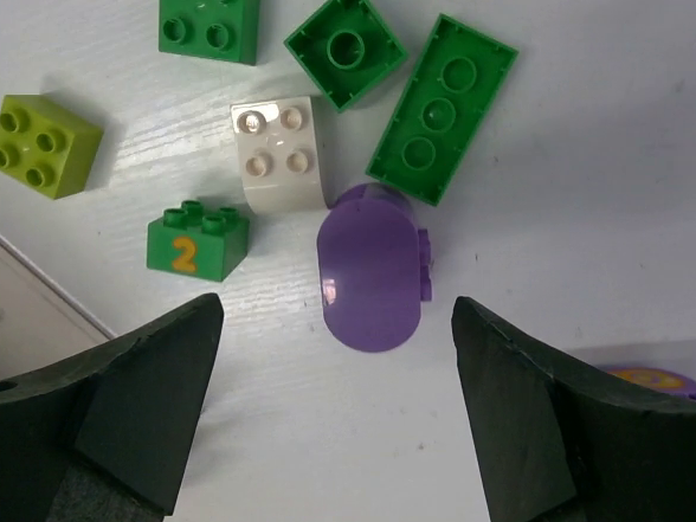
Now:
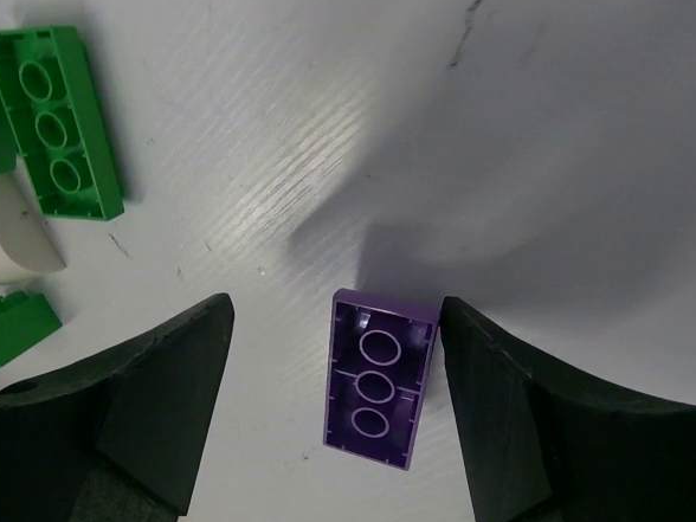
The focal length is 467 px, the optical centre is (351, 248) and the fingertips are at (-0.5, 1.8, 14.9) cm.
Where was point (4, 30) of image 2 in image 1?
[467, 26]
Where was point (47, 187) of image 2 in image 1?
[390, 152]
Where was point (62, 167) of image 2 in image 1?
[420, 145]
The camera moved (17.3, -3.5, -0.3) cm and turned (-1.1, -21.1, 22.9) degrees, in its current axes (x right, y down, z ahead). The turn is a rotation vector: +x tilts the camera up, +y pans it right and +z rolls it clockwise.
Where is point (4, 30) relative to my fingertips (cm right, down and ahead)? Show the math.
Same point in image 1: (467, 26)
Lens distortion: small
With the camera's turn undone = (467, 26) rotated by (1.1, 21.1, -22.9) degrees = (553, -85)
Parallax in x = 553 - 4 = 549 px
Pixels from centre = 553 - 351 = 202 px
Depth = (focal length * move right - pixels from centre * move ahead) / parallax = (467 * 17.3 - 202 * (-0.3)) / 549 = (8079.1 - (-60.6)) / 549 = 8139.7 / 549 = 14.8 cm
Right of the camera ~ -11.2 cm
Down from the camera ~ -7.0 cm
Offset = (right, down, depth) - fingertips = (-11.2, -7.0, 14.8) - (-0.5, 1.8, 14.9) = (-10.7, -8.8, -0.1) cm
Between the fingers? no
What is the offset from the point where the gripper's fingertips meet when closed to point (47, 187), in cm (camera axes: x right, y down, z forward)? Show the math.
Same point in image 1: (390, 152)
Lens distortion: small
With the camera's turn undone = (390, 152) rotated by (1.1, 21.1, -22.9) degrees = (524, 89)
Parallax in x = 524 - 47 = 477 px
Pixels from centre = 524 - 351 = 173 px
Depth = (focal length * move right - pixels from centre * move ahead) / parallax = (467 * 17.3 - 173 * (-0.3)) / 477 = (8079.1 - (-51.9)) / 477 = 8131 / 477 = 17.0 cm
Right of the camera = (x - centre x) * depth / focal length = (47 - 351) * 17.0 / 467 = -11.1 cm
Down from the camera = (y - centre y) * depth / focal length = (187 - 248) * 17.0 / 467 = -2.2 cm
Offset = (right, down, depth) - fingertips = (-11.1, -2.2, 17.0) - (-0.5, 1.8, 14.9) = (-10.6, -4.0, 2.1) cm
Between the fingers? no
